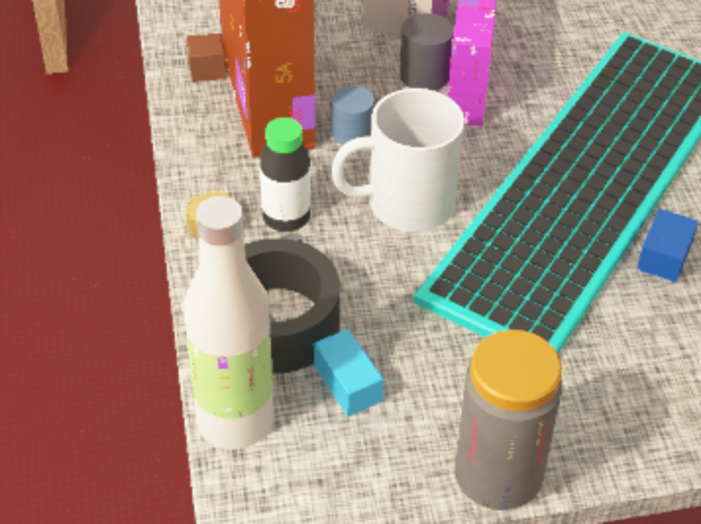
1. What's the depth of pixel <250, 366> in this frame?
~0.99 metres
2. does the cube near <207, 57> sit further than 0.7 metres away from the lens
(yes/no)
Yes
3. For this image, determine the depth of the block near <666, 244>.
~1.17 metres
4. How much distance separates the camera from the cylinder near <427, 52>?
~1.30 metres
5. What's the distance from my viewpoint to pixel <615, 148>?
~1.27 metres
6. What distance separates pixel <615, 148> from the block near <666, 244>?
~0.14 metres
